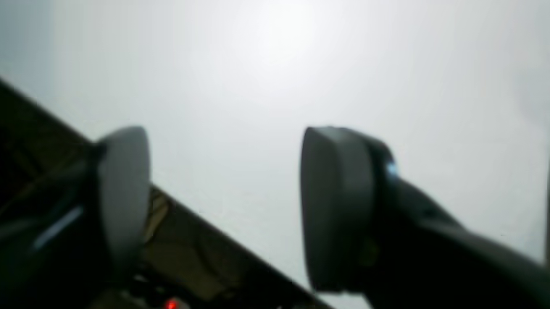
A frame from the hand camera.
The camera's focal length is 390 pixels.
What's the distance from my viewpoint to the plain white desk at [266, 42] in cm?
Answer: 19.9
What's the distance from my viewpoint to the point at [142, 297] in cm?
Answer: 73.6
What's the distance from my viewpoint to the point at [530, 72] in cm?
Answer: 24.2
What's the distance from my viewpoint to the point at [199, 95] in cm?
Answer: 18.5
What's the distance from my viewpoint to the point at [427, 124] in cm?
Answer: 21.7
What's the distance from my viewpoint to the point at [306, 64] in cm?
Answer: 20.3
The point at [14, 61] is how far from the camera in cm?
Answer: 16.3
